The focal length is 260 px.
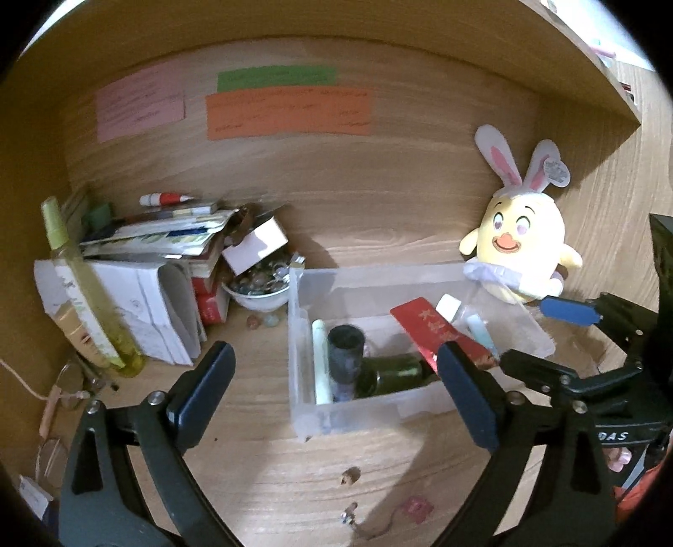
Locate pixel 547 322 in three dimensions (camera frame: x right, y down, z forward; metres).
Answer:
(0.349, 0.082, 0.316)

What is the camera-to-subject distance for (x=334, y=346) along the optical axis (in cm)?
16.7

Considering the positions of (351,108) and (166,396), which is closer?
(166,396)

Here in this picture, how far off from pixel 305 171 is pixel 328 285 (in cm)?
15.1

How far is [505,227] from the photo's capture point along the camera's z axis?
0.311m

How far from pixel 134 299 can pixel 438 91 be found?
17.39 inches

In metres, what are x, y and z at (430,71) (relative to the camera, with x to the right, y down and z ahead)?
(0.129, -0.273, 0.256)

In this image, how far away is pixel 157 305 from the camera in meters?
0.193

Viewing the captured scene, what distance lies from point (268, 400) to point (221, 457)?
7.8 cm

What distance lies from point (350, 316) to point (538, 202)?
31.9cm

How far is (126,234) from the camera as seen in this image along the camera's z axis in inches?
8.27

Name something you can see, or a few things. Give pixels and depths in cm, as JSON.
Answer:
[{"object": "dark cylinder", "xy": [345, 349], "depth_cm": 16.5}, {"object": "wooden bench", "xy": [269, 454], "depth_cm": 18.2}, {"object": "pale stick", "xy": [320, 361], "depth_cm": 24.4}]

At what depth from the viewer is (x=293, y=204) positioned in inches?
13.35

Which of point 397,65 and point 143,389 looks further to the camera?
point 397,65

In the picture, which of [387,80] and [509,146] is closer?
[387,80]

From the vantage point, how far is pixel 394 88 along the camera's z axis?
0.268 meters

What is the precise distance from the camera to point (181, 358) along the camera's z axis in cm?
23.8

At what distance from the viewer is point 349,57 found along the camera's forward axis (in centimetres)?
23.7
